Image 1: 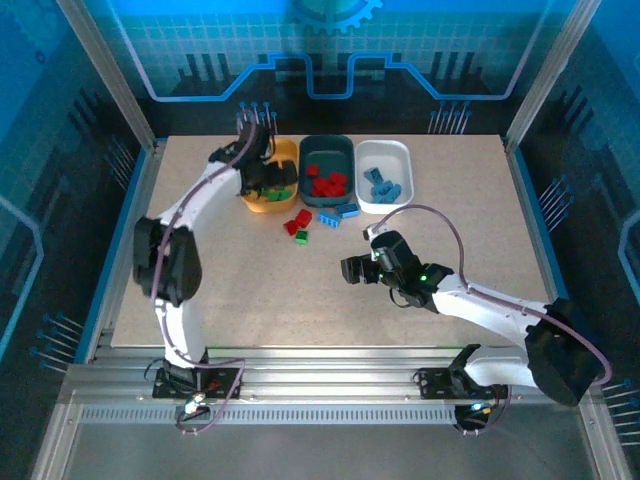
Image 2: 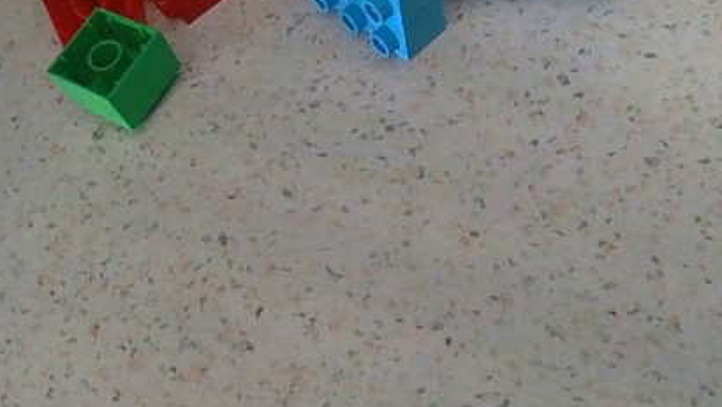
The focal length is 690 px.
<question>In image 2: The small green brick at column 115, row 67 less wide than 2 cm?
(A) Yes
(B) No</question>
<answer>(B)</answer>
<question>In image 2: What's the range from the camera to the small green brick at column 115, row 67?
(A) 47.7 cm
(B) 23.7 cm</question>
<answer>(B)</answer>
